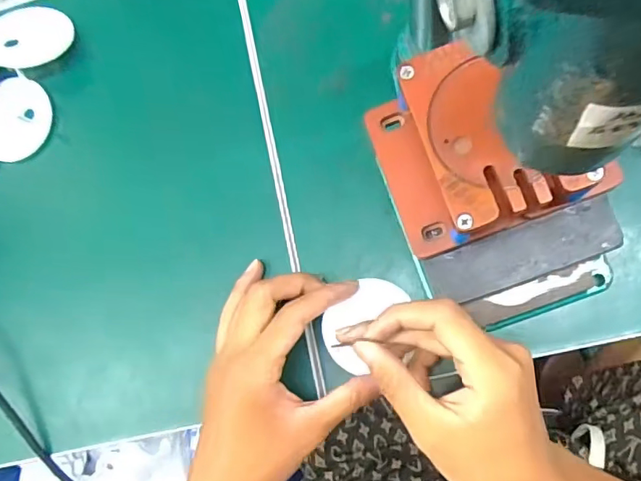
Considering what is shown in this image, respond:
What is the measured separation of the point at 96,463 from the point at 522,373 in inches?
28.94

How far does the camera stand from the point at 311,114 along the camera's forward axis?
0.387 m

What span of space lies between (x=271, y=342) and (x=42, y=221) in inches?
8.86

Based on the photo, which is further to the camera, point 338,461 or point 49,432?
point 338,461

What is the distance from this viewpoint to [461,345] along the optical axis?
0.246 meters

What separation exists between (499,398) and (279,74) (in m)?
0.268

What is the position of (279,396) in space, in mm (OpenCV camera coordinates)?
(-23, 89, 290)

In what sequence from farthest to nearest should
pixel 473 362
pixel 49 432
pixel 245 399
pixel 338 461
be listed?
pixel 338 461 → pixel 49 432 → pixel 245 399 → pixel 473 362

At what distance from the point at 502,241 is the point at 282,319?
0.129 m

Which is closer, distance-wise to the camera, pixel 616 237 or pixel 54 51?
pixel 616 237

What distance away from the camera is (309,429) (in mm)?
294

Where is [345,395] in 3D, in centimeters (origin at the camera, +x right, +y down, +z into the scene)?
(1.5, 9.3, 30.3)

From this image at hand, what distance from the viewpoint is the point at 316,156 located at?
0.384m

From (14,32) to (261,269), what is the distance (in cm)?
25.0

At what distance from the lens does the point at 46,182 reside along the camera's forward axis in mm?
410

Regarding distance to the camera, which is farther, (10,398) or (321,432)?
(10,398)

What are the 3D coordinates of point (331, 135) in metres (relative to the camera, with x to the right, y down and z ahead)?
(0.009, -0.075, 0.387)

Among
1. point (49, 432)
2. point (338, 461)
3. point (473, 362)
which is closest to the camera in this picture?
point (473, 362)

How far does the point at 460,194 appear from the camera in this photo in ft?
0.780

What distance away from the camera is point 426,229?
10.81 inches

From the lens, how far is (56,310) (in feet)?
1.305

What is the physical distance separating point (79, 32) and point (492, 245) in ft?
1.149

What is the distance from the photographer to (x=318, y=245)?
0.363 metres
